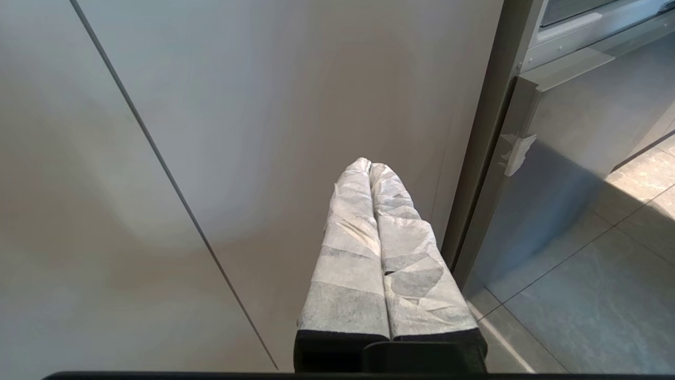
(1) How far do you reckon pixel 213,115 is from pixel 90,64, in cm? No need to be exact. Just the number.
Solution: 12
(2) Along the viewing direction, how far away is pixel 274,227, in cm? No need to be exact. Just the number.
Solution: 55
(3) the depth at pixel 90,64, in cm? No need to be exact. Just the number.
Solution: 30
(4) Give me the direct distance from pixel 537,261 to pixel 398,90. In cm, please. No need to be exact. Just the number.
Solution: 102
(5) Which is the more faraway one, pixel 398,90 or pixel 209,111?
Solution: pixel 398,90
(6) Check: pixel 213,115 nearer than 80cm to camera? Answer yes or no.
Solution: Yes
